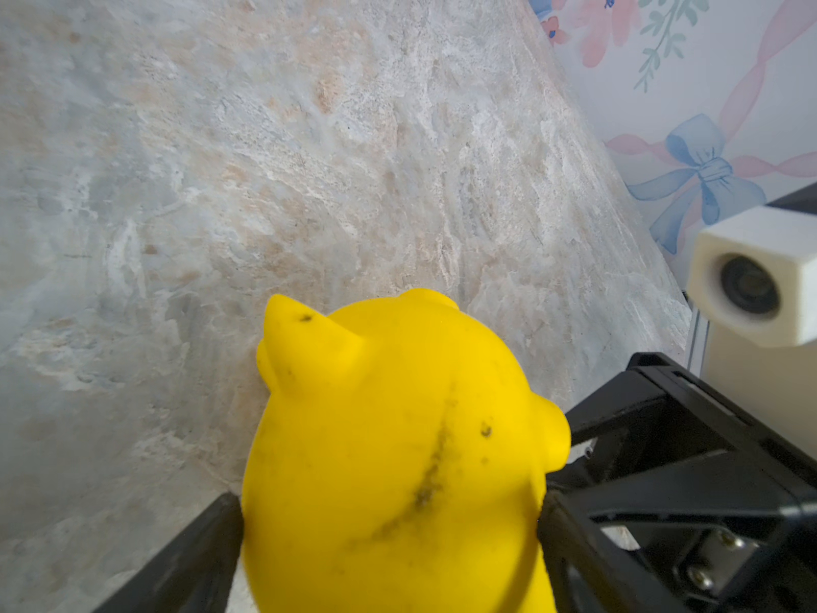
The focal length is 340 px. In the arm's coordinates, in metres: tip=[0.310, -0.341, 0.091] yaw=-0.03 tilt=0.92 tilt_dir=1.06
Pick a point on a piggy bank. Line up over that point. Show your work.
Piggy bank: pixel (408, 448)
Spot straight below the gripper: (392, 506)
Error right in the picture ~ -0.004 m
Error up in the picture ~ 0.015 m
Picture right, in the arm's axes = (cos(yaw), sin(yaw)) = (cos(-0.03), sin(-0.03)) = (1.000, -0.030)
Picture up, in the arm's axes = (-sin(yaw), cos(yaw)) = (0.030, 1.000)
Move = error right * picture right + error up * picture up = -0.004 * (1.000, -0.030) + 0.015 * (0.030, 1.000) = (-0.004, 0.015) m
Goal = tip + move = (0.310, -0.341) + (-0.004, 0.015) = (0.306, -0.326) m
Length of the move = sqrt((-0.004)**2 + 0.015**2) = 0.016 m
Lined up before the move (within 0.02 m)? 0.016 < 0.02, so yes
